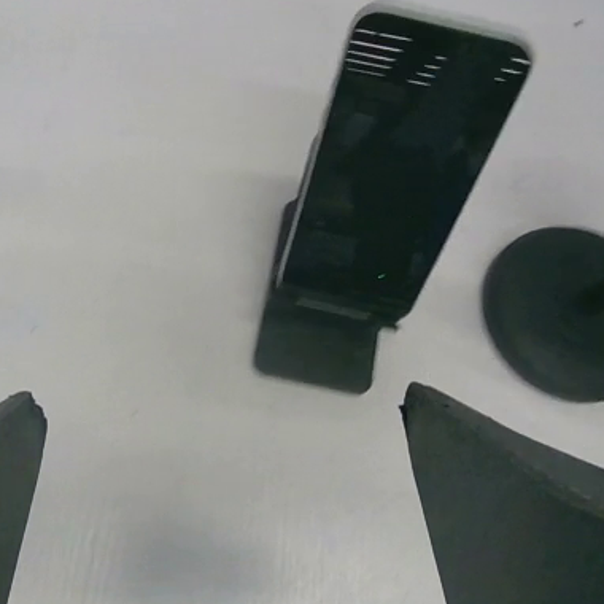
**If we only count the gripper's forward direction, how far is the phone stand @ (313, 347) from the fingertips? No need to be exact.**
approx. 0.14 meters

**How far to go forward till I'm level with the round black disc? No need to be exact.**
approx. 0.15 meters

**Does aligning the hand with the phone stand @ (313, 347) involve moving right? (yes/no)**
yes

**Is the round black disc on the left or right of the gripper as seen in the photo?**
right

